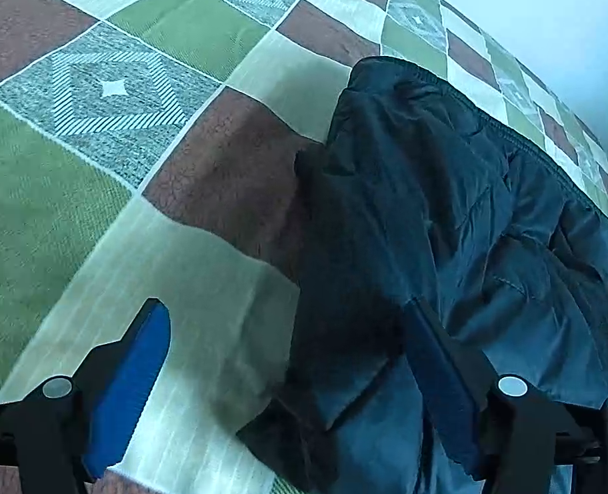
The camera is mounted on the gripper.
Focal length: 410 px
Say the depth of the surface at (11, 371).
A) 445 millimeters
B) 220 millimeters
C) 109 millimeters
C
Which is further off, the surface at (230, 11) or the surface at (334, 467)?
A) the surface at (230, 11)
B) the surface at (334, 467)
A
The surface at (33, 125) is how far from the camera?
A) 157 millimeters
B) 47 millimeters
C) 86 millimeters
A
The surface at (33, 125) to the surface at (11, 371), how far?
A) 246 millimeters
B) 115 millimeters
B
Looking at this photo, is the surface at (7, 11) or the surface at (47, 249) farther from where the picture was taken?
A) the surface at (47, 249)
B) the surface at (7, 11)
B
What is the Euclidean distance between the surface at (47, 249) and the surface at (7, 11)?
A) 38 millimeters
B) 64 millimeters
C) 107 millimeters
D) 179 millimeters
D
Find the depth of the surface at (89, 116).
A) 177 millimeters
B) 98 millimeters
A
